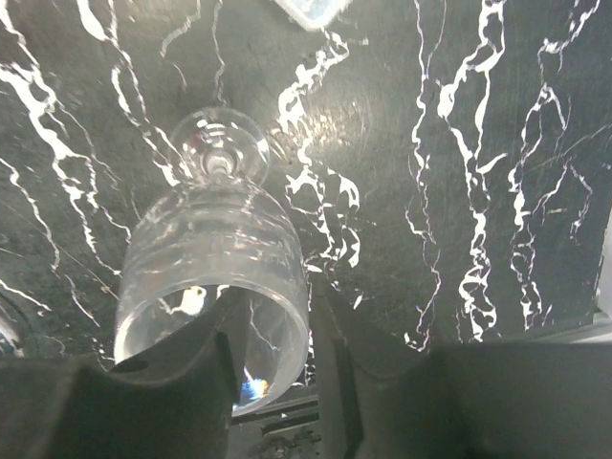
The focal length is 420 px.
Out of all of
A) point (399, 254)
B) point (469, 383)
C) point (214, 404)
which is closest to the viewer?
point (469, 383)

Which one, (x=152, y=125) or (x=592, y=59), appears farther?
(x=592, y=59)

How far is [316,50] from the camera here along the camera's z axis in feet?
0.84

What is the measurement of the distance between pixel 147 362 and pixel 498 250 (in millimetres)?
345

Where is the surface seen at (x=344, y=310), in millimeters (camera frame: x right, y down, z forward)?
(10, 21, 107)

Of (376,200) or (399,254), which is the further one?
(399,254)

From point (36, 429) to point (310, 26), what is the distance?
0.841ft

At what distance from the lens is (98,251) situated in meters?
0.29

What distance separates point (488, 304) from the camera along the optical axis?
15.32 inches

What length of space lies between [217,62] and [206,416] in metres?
0.22

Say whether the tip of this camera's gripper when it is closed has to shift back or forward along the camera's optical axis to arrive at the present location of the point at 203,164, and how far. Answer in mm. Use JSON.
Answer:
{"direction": "forward", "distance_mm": 128}

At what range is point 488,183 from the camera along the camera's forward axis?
1.062ft

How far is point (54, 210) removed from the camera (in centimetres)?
27.5

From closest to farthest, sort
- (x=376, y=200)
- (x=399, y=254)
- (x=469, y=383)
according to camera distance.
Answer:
(x=469, y=383), (x=376, y=200), (x=399, y=254)

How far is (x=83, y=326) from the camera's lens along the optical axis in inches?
12.78

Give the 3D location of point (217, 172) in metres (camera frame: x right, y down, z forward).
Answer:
(-0.061, -0.039, 0.281)

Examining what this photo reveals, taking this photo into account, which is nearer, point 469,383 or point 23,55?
point 469,383

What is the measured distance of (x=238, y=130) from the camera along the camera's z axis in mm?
270

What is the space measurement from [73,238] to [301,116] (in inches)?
7.20

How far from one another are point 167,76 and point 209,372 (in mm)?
211

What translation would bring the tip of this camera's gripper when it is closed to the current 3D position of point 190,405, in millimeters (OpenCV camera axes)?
(-10, 10, -79)

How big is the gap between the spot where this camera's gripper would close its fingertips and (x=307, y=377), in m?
0.28

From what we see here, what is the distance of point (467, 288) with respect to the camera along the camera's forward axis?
37.5 cm

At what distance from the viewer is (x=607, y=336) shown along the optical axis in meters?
0.44

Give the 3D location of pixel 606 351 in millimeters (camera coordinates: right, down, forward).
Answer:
(26, 10, 36)

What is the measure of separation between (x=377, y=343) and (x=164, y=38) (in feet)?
0.74

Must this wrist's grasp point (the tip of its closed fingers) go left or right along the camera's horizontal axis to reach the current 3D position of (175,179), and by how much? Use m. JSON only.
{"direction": "left", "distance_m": 0.080}
